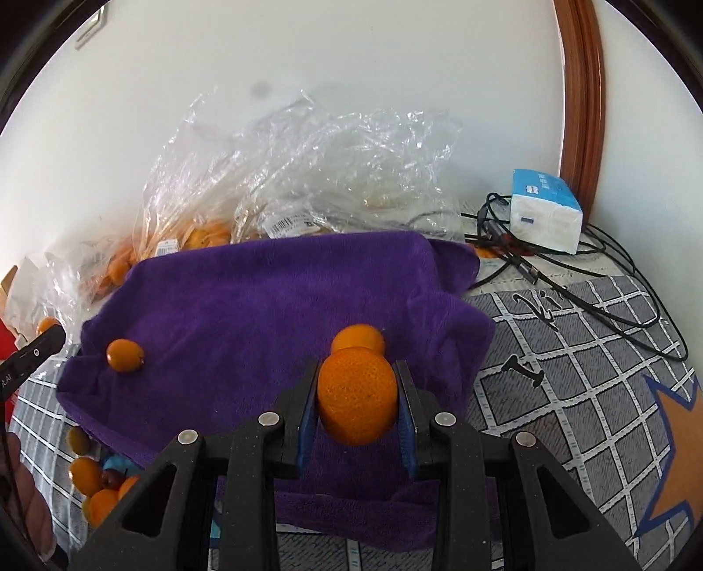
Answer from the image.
Out of the blue-and-white tissue pack and the bumpier round orange, closest to the camera is the bumpier round orange.
The camera is separated from the purple towel by 8.7 inches.
From the image, the width of the bumpier round orange is estimated at 1.2 inches.
